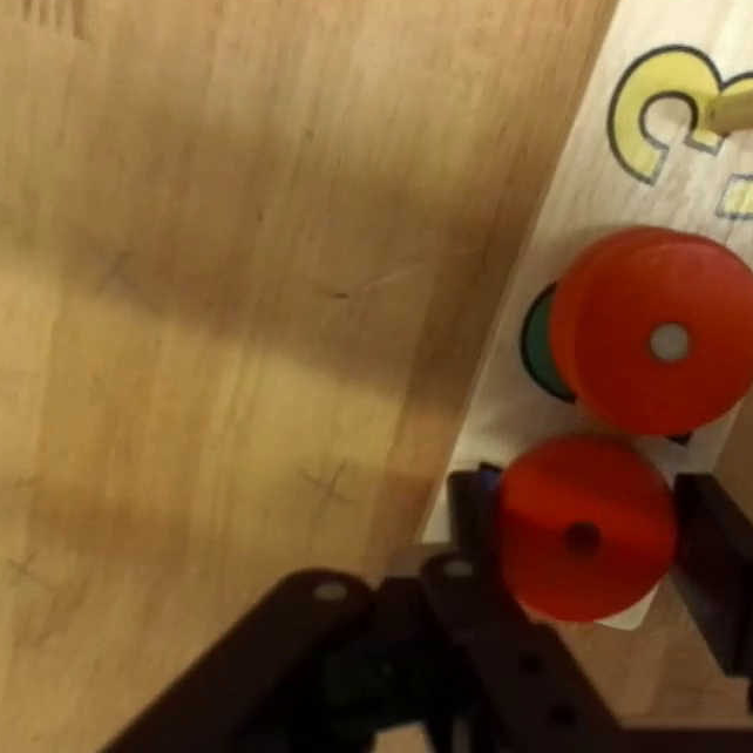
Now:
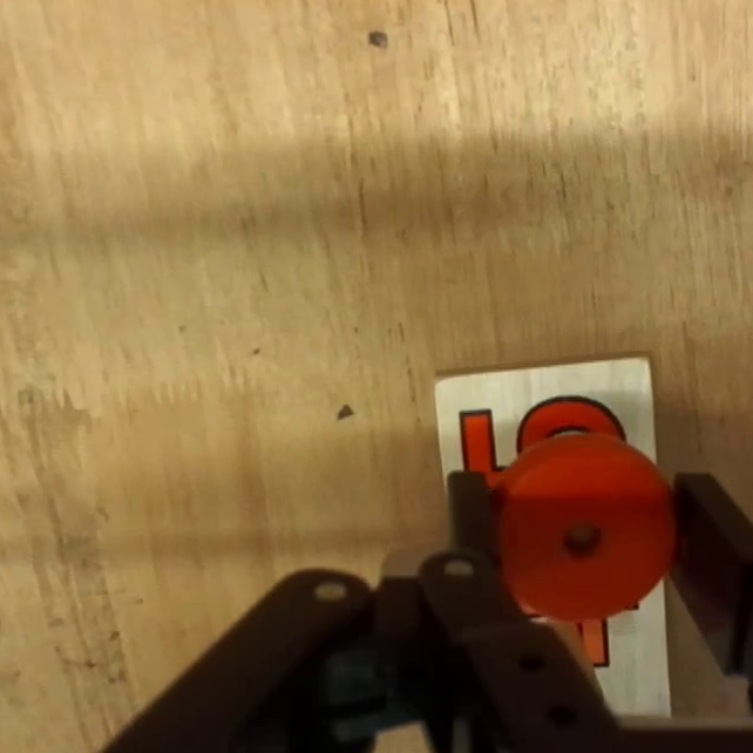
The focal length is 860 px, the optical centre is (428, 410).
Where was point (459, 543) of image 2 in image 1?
on the gripper
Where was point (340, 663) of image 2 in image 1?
on the gripper
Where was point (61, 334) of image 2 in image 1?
out of view
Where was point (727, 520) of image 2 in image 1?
on the gripper
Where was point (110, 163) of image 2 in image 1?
out of view
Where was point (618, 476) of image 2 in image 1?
moved
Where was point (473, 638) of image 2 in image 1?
on the gripper
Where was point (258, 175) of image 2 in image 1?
out of view
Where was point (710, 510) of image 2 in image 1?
on the gripper
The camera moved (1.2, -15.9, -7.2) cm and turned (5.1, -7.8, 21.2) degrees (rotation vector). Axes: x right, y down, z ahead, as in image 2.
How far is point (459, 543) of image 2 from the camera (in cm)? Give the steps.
Same point in image 1: it moves with the camera, so can't triangulate
Depth: about 13.6 cm
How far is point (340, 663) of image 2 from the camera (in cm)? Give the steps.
Same point in image 1: it moves with the camera, so can't triangulate
Depth: about 11.0 cm
